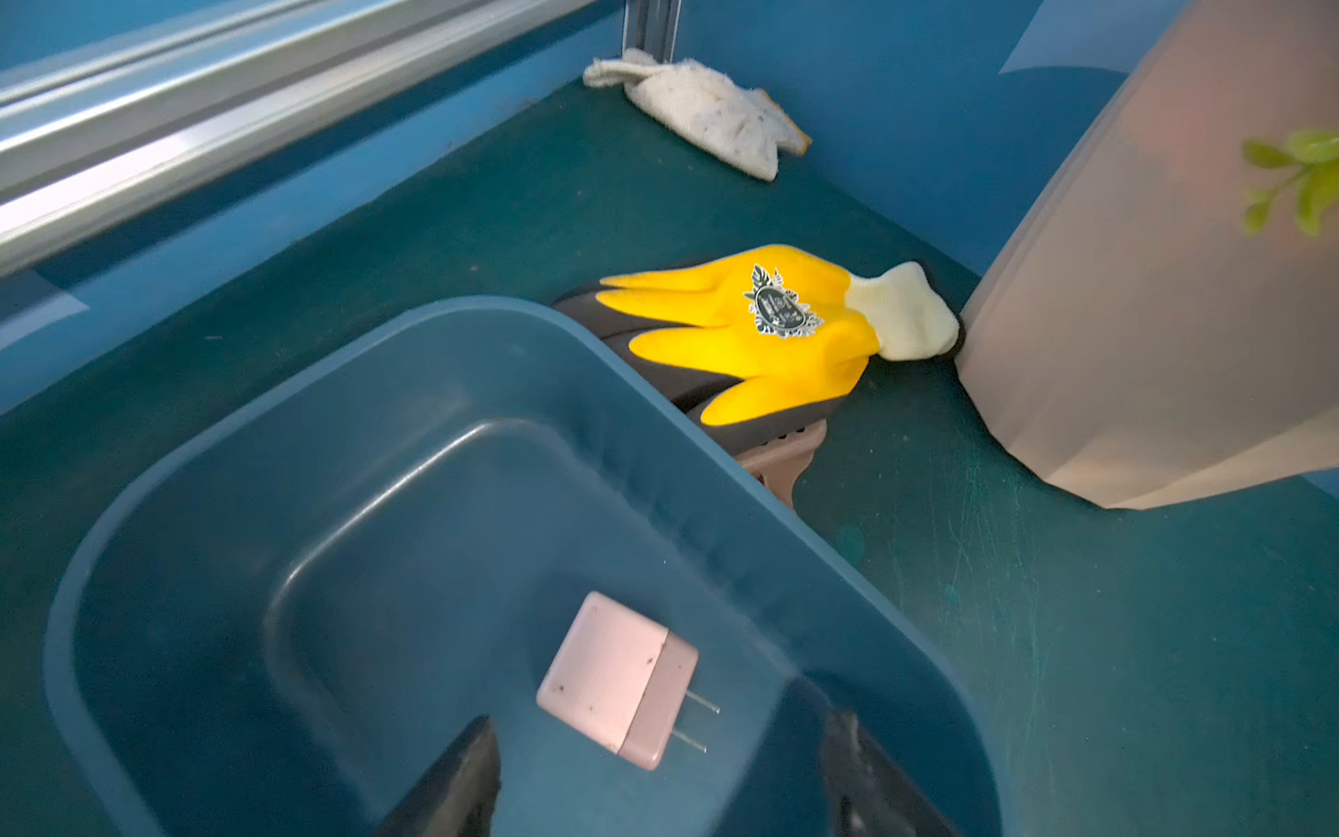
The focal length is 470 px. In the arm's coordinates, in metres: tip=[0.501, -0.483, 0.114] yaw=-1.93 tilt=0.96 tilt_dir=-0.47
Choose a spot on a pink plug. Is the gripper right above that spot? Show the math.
Pink plug: at (616, 682)
Going straight down, the gripper lands at: (628, 711)
Offset right in the image ~ -0.004 m
Offset up in the image ~ 0.008 m
Image right, in the arm's axes = (cos(yaw), sin(yaw)) = (cos(-1.93), sin(-1.93)) = (-0.352, -0.936)
Image up, in the arm's axes = (-sin(yaw), cos(yaw)) = (0.936, -0.352)
Move = offset right * image right + offset up * image up = -0.004 * (-0.352, -0.936) + 0.008 * (0.936, -0.352) = (0.009, 0.001) m
New position = tip + move = (0.501, -0.483) + (0.009, 0.001) = (0.510, -0.482) m
Length of the move = sqrt(0.009**2 + 0.001**2) = 0.009 m
Lined up (within 0.02 m)? 0.009 < 0.02, so yes
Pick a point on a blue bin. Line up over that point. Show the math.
Blue bin: at (217, 449)
Going straight down, the gripper lands at: (628, 711)
Offset right in the image ~ -0.124 m
Offset up in the image ~ 0.062 m
Image right, in the arm's axes = (cos(yaw), sin(yaw)) = (cos(-1.93), sin(-1.93)) = (-0.352, -0.936)
Image up, in the arm's axes = (-sin(yaw), cos(yaw)) = (0.936, -0.352)
Move = offset right * image right + offset up * image up = -0.124 * (-0.352, -0.936) + 0.062 * (0.936, -0.352) = (0.102, 0.094) m
New position = tip + move = (0.501, -0.483) + (0.102, 0.094) = (0.603, -0.389) m
Length of the move = sqrt(0.102**2 + 0.094**2) = 0.139 m
Lined up before moving (within 0.02 m)? 0.139 >= 0.02, so no
